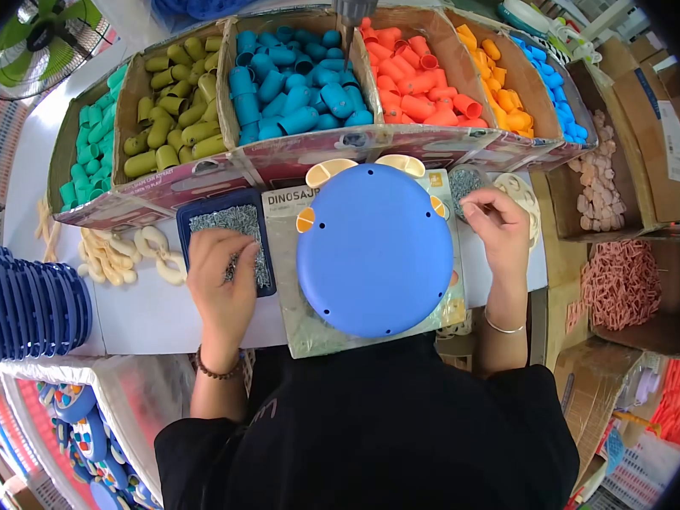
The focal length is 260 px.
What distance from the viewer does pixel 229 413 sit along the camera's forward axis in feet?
0.849

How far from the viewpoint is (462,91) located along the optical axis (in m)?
0.244

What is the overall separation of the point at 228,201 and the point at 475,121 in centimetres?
29.2

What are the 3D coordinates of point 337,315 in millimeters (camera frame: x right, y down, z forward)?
(-2, 54, 232)

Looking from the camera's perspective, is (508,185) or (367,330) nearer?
(367,330)

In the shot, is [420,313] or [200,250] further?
[420,313]

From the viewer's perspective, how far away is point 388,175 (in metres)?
0.229

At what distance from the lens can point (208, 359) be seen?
227 mm

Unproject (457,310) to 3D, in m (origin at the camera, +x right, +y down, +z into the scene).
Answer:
(0.140, 0.064, 0.283)

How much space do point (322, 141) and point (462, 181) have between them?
0.711 feet

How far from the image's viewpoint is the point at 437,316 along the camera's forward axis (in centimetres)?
28.2

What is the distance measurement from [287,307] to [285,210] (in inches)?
3.95

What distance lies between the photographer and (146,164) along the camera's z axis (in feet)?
0.613

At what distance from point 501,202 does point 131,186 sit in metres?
0.347

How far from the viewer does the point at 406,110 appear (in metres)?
0.226

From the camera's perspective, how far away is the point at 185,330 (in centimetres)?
31.8

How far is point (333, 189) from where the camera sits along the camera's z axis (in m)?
0.228

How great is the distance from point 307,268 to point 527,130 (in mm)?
344

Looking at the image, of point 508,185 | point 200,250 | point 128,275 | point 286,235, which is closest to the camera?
point 200,250

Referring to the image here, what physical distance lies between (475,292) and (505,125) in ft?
0.794

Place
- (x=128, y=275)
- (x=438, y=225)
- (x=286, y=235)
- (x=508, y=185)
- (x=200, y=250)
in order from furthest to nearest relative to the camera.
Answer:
1. (x=508, y=185)
2. (x=128, y=275)
3. (x=286, y=235)
4. (x=438, y=225)
5. (x=200, y=250)

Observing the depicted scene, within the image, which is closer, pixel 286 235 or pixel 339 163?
pixel 339 163

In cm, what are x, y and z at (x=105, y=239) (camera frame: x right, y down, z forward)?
(-36.0, -2.9, 28.1)
